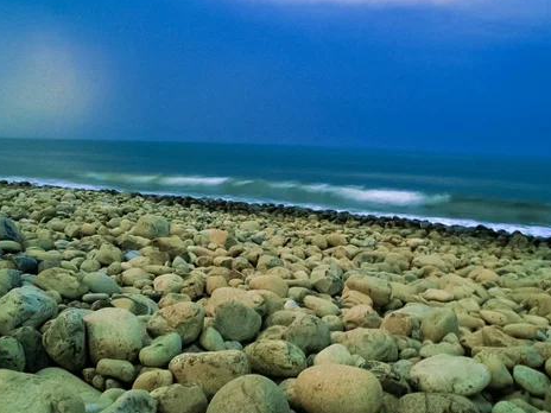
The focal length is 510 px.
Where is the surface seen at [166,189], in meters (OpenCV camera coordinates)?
(-3.94, -0.62, 18.59)

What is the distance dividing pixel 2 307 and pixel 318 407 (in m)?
1.35

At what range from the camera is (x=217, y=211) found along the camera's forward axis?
1087 centimetres

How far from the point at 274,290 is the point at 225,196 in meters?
13.4

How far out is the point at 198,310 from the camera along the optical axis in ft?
7.85

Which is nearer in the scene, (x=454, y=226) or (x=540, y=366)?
(x=540, y=366)

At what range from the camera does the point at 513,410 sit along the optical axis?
2.07m

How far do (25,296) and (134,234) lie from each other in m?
2.56

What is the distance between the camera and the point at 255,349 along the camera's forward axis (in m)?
2.15

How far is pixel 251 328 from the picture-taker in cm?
255

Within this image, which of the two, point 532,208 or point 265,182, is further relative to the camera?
point 265,182

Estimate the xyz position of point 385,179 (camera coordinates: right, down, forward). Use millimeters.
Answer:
(5212, -1262, 24529)

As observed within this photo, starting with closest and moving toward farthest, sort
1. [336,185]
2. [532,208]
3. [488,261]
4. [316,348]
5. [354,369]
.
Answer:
1. [354,369]
2. [316,348]
3. [488,261]
4. [532,208]
5. [336,185]

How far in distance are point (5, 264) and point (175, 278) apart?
0.98 metres

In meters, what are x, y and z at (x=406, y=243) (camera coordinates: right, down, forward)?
(1.84, 0.53, 7.22)

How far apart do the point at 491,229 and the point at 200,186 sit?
1148 centimetres

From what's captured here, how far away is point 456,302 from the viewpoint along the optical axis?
375 centimetres

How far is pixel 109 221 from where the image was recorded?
5.33 m

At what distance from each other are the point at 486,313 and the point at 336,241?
2.83m

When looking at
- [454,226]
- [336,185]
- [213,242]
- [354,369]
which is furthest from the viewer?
[336,185]

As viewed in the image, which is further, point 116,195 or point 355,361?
point 116,195

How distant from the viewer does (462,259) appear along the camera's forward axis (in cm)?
594

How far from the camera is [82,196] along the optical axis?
10.9m
